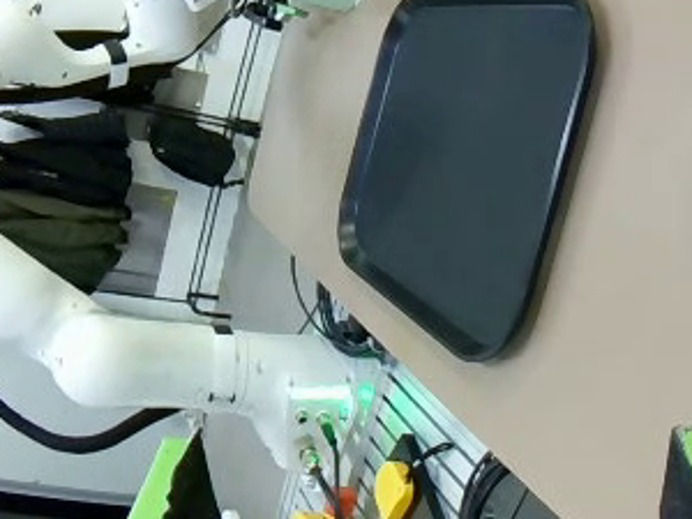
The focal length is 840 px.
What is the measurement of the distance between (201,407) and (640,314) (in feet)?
2.348

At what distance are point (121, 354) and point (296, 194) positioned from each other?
0.279 metres

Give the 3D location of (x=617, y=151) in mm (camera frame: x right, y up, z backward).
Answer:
(158, 63, -469)

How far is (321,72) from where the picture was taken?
986 millimetres

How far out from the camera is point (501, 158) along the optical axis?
580 millimetres

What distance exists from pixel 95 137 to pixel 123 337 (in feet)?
10.839

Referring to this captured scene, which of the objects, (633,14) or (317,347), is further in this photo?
(317,347)

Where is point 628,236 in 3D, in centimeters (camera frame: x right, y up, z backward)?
(15.7, 1.2, -44.8)

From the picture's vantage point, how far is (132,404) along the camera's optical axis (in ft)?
3.209

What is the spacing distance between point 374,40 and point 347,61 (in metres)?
0.073

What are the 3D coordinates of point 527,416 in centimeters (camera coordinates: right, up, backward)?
(11.2, -9.9, -50.9)

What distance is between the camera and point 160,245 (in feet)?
15.009

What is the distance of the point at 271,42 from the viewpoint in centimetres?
445.4

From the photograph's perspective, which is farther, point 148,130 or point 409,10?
point 148,130

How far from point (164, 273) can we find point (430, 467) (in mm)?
3889

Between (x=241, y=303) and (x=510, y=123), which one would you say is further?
(x=241, y=303)

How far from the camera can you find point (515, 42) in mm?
585

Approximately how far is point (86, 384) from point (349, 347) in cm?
34.0

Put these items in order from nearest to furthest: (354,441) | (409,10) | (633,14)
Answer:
1. (633,14)
2. (409,10)
3. (354,441)

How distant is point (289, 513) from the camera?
1220 millimetres

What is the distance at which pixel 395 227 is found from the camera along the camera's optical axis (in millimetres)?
727

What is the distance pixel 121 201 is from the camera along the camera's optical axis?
4.176m

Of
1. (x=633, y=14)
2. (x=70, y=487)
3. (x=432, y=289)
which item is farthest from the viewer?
(x=70, y=487)
